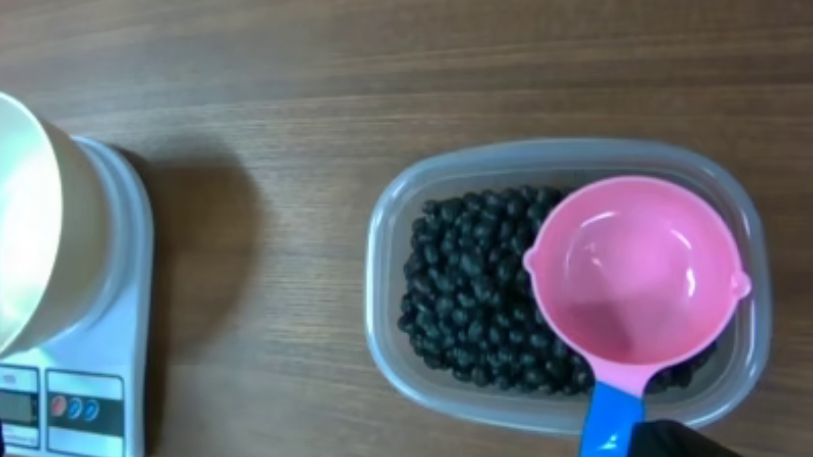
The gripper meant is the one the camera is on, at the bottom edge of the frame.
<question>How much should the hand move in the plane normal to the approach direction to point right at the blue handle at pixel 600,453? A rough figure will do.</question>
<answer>11 cm right, then 12 cm down.</answer>
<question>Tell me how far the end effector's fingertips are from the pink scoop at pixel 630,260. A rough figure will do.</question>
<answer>21 cm.</answer>
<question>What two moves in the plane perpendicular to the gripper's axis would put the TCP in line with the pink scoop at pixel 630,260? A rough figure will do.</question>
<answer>12 cm right, then 6 cm down.</answer>
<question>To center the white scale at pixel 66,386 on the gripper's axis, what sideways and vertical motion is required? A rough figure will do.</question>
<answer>17 cm left, then 22 cm down.</answer>
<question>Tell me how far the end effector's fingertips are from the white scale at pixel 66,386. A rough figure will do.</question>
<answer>39 cm.</answer>
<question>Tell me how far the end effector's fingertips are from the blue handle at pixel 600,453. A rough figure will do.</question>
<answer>20 cm.</answer>
